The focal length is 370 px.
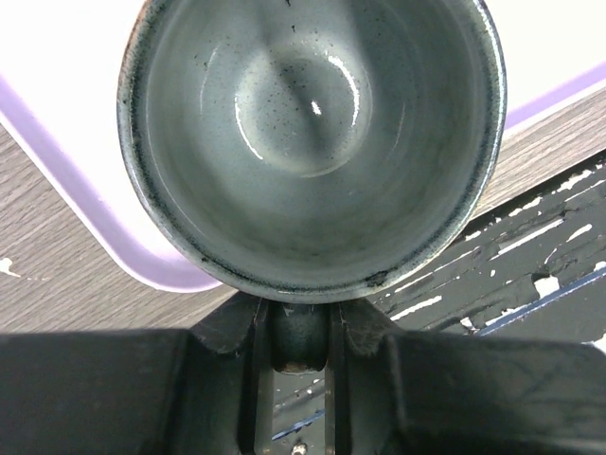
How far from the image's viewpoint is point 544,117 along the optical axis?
15.9 cm

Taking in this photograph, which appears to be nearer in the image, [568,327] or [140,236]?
[140,236]

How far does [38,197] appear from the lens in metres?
0.164

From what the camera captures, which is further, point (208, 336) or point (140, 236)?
point (140, 236)

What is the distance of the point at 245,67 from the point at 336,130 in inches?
1.35

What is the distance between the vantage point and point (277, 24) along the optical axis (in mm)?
103

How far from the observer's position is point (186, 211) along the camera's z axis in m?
0.089

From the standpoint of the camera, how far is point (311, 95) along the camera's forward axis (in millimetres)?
118

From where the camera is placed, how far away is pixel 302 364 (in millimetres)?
103

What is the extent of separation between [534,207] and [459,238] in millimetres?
41

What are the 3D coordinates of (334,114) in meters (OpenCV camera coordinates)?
(0.010, -0.037, 0.120)

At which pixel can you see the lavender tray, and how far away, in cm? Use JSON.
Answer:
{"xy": [66, 166], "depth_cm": 15.5}

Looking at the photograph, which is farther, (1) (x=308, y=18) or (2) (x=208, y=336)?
(1) (x=308, y=18)

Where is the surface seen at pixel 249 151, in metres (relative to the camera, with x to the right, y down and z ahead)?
(-0.017, -0.025, 0.119)

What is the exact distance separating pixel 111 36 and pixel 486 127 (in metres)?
0.140

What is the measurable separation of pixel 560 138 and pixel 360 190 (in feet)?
0.411

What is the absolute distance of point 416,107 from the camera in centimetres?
10.2

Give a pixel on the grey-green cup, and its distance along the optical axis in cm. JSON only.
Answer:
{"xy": [308, 142], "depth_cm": 12.3}

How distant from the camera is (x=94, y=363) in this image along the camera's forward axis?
0.032 m
